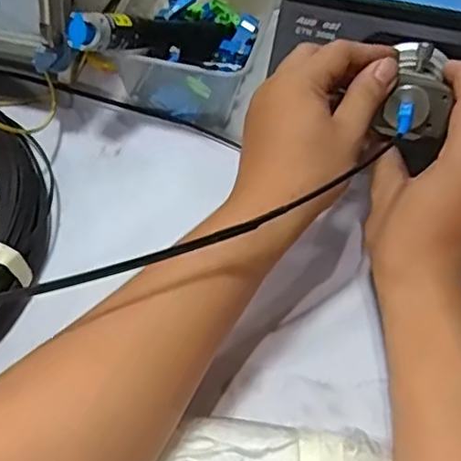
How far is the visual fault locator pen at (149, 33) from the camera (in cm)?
50.8
